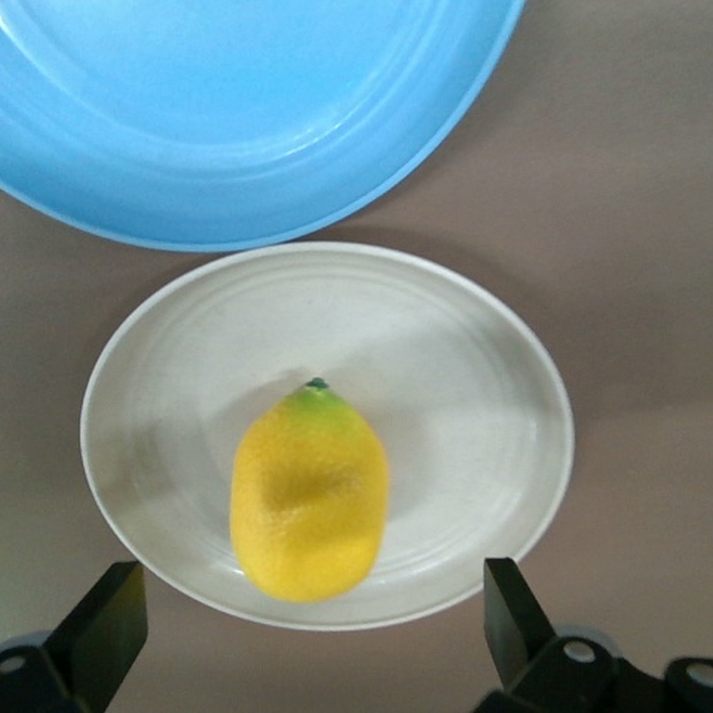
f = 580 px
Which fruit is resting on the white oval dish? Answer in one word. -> Lemon
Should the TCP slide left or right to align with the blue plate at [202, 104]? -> left
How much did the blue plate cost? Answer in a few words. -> Can't tell from the photo.
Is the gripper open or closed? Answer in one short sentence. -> The gripper is open.
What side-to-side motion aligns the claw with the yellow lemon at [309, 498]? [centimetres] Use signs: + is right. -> -0.4
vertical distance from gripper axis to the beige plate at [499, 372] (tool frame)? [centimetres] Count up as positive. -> 4.8
